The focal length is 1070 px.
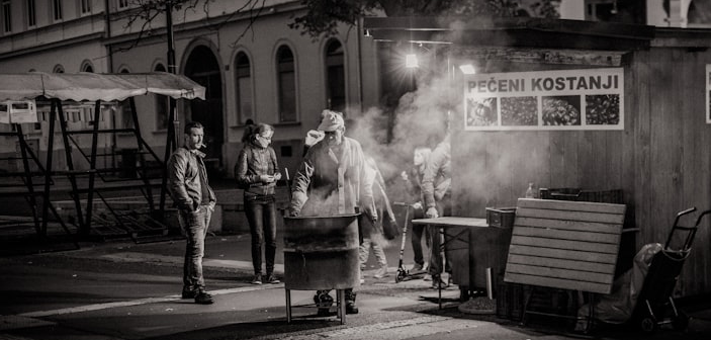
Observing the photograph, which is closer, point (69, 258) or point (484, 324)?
point (484, 324)

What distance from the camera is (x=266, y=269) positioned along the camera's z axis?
12.4m

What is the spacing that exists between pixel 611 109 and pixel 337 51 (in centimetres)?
1912

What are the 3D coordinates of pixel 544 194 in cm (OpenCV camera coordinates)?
(173, 23, 975)

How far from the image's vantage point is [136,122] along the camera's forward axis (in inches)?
725

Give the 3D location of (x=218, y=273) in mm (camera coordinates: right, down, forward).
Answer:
(-1695, 1287, 13383)

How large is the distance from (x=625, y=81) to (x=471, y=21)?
63.3 inches

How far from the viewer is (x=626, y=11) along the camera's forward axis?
25188mm

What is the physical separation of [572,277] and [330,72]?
66.6ft

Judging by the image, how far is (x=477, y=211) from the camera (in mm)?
11007

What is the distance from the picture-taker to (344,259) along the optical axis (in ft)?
31.2

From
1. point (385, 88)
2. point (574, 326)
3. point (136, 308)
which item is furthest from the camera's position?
point (385, 88)

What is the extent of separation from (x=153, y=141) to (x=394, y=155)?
21063 millimetres

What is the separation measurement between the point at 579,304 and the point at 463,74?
9.84 ft

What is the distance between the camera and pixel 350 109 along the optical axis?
91.6ft

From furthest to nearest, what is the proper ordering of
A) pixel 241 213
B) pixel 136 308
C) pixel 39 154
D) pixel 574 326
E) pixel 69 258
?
1. pixel 39 154
2. pixel 241 213
3. pixel 69 258
4. pixel 136 308
5. pixel 574 326

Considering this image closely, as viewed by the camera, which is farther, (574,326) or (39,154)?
(39,154)

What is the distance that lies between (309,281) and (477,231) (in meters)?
1.80

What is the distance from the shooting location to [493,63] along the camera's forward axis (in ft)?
35.4

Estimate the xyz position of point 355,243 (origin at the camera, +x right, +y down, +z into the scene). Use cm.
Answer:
(0, 66, 962)

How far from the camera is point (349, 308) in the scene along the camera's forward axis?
10.1m

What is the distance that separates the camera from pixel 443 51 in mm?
10284

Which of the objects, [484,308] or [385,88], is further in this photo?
[385,88]
